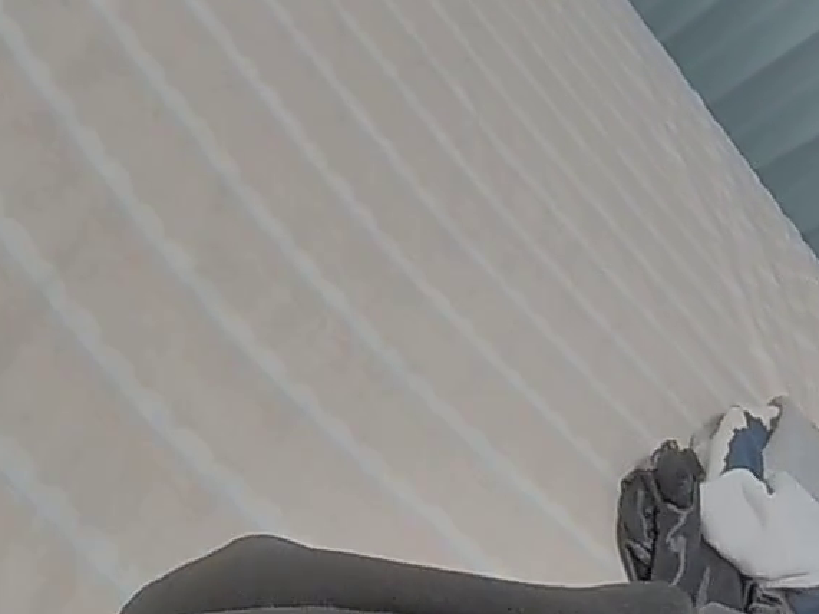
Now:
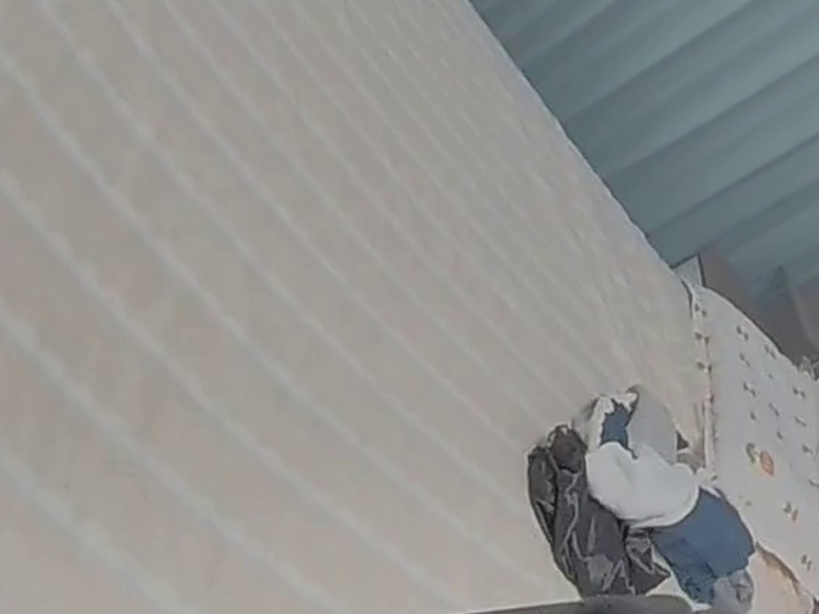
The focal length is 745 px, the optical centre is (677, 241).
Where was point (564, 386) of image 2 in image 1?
[685, 395]
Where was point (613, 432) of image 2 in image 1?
[743, 456]
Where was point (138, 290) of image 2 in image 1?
[31, 186]
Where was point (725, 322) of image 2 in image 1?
out of view
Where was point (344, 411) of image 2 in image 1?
[333, 391]
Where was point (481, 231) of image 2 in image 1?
[586, 192]
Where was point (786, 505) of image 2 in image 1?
out of view
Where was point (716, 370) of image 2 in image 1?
out of view
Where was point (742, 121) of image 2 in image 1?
out of view
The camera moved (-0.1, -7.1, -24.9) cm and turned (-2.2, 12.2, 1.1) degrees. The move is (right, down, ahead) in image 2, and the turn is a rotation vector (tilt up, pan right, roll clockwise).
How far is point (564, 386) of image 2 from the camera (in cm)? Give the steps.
Same point in image 1: (685, 395)
Lens distortion: small
Corrected for the turn = (685, 395) rotated by (2.2, -12.2, -1.1) degrees = (528, 369)
Shift in x = 528 - 564 = -36 px
Pixels from centre = 528 - 677 = -149 px
Depth = (focal length * move right - pixels from centre * move ahead) / shift = (745 * (-0.1) - (-149) * (-24.9)) / (-36) = (-74.5 - 3710.1) / (-36) = -3784.6 / (-36) = 105.1 cm
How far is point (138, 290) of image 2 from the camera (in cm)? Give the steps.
Same point in image 1: (31, 186)
Lens distortion: too large to triangulate
Depth by eye: about 49.1 cm
